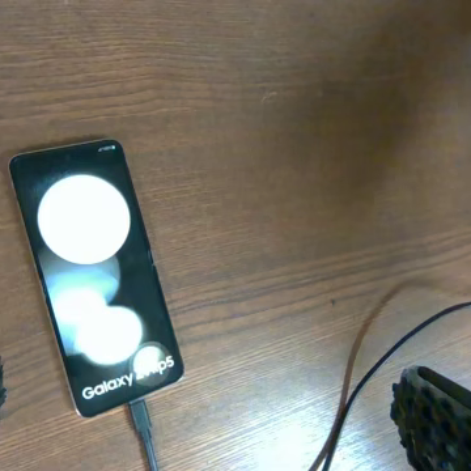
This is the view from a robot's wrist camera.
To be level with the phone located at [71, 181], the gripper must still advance 0.19 metres.
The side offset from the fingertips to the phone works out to 0.09 metres to the left.
